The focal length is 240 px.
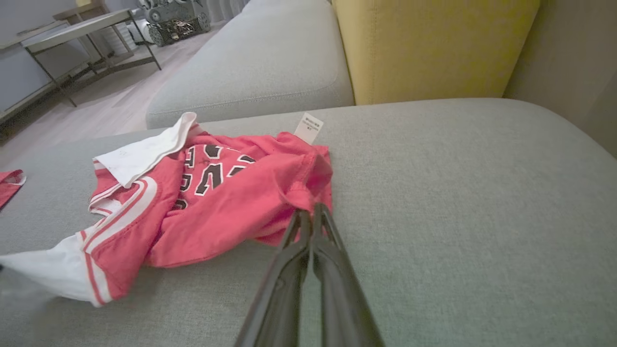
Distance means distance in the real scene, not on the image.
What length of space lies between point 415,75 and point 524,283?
0.412 m

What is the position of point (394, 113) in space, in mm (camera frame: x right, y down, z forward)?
(133, -126, 372)

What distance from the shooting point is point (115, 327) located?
203 mm

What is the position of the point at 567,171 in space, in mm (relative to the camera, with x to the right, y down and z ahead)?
(280, -24, 245)

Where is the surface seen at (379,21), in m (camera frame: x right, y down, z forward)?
(0.124, -0.302, 0.411)

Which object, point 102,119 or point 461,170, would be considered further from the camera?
point 102,119

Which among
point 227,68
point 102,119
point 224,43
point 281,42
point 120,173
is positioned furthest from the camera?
point 102,119

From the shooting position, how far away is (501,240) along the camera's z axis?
0.666 ft

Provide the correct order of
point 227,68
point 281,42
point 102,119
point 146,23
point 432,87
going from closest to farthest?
1. point 432,87
2. point 227,68
3. point 281,42
4. point 102,119
5. point 146,23

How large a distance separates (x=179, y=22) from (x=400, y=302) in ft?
11.669

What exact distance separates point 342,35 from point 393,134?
646mm

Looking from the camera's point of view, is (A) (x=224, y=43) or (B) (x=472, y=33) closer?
(B) (x=472, y=33)

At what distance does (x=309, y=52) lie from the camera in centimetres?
66.0

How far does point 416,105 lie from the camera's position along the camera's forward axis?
38.6 cm

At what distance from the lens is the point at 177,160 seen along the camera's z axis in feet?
0.962

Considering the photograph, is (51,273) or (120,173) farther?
(120,173)

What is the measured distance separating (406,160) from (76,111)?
7.927 ft

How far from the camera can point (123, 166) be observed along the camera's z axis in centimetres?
30.6

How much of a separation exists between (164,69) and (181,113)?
1905 mm

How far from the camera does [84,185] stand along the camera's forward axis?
0.352 metres

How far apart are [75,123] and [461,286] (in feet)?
7.362

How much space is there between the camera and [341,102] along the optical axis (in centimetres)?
58.5

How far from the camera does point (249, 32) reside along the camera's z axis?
882 millimetres
